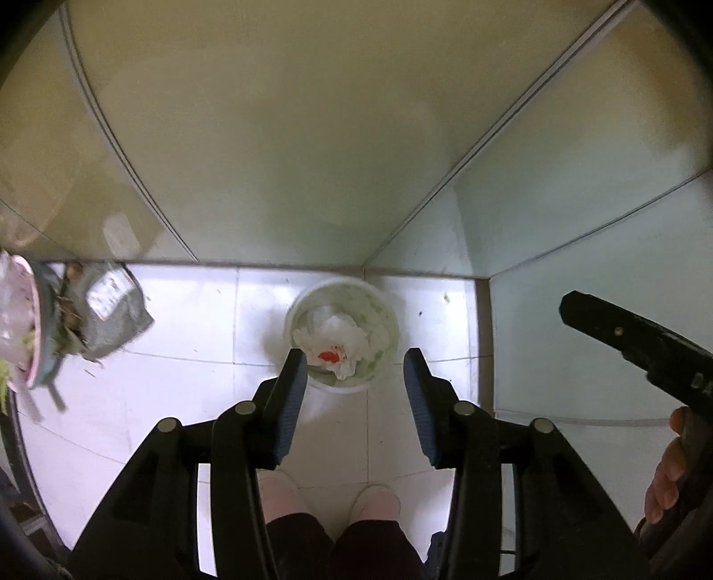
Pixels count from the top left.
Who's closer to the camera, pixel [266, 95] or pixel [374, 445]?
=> pixel [266, 95]
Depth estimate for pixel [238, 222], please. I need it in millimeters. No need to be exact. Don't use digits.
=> three hundred forty-nine millimetres
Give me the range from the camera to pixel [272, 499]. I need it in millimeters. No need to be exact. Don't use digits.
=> four hundred twenty-six millimetres
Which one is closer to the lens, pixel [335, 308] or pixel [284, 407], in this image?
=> pixel [284, 407]
